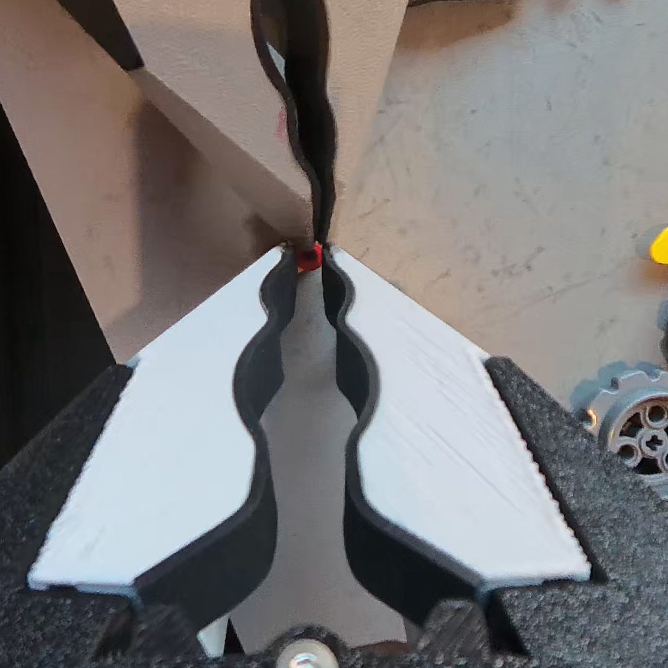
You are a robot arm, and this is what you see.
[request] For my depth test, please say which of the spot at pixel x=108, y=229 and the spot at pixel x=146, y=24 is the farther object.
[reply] the spot at pixel x=108, y=229
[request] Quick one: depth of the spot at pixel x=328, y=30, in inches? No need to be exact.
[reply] about 4 inches
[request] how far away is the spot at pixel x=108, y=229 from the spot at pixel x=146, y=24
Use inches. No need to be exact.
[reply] about 3 inches
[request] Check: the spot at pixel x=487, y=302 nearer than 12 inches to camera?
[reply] yes
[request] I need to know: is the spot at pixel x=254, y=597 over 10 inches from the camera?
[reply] no
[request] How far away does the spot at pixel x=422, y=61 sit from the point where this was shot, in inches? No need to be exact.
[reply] about 6 inches
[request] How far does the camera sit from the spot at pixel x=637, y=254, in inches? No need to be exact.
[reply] about 7 inches
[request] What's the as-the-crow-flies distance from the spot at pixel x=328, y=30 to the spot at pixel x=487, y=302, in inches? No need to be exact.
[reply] about 4 inches
